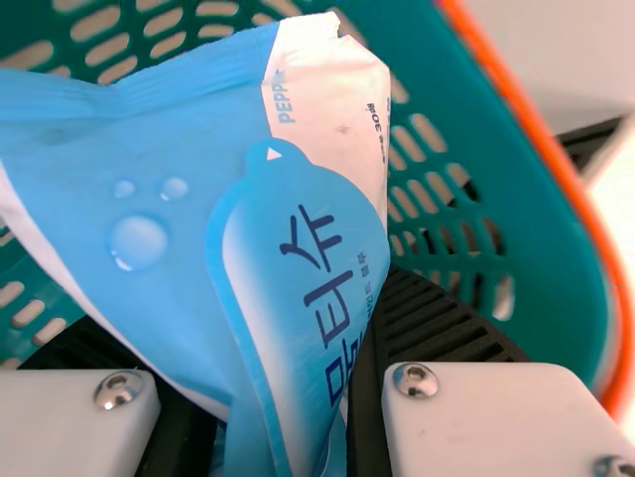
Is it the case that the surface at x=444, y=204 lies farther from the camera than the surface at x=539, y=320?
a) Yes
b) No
a) Yes

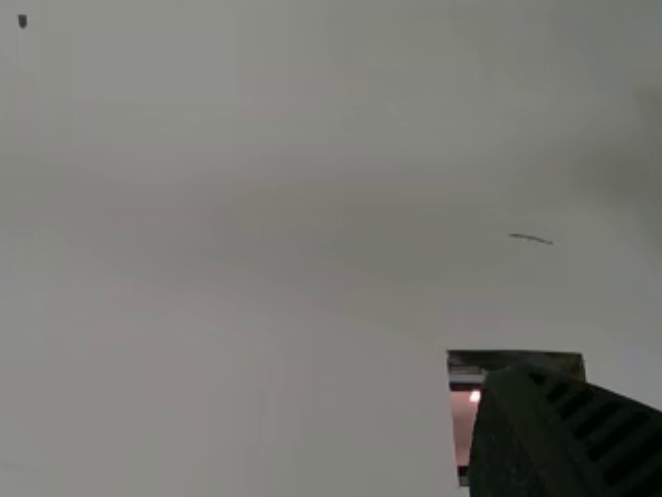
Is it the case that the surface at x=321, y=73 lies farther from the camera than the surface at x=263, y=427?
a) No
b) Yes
b) Yes

